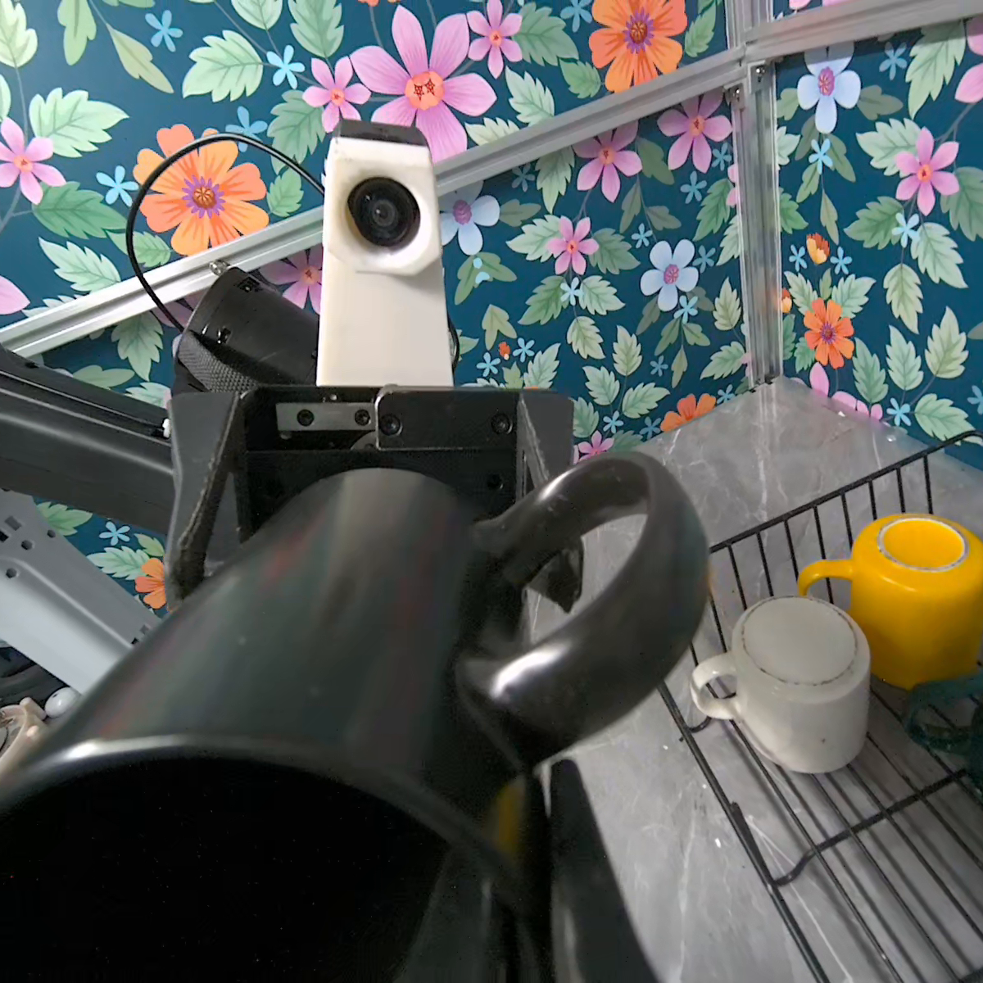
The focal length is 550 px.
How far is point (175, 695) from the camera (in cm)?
6.1
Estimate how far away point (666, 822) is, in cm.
40.4
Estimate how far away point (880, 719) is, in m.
0.411
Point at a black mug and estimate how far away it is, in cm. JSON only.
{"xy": [314, 694], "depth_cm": 6.3}
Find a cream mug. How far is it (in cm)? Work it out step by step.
Position in the image: (794, 660)
Edge pixels: (754, 742), (845, 612)
Size in the image = √((845 − 754)² + (742 − 612)²) = 159 px
Actual size ≈ 10.5 cm
Depth = focal length × actual size / size in the image = 550 × 10.5 / 159 = 36.3 cm
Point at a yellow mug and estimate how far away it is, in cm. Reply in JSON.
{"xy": [920, 568], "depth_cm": 36.1}
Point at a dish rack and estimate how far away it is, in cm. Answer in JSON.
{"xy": [953, 903], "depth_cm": 32.5}
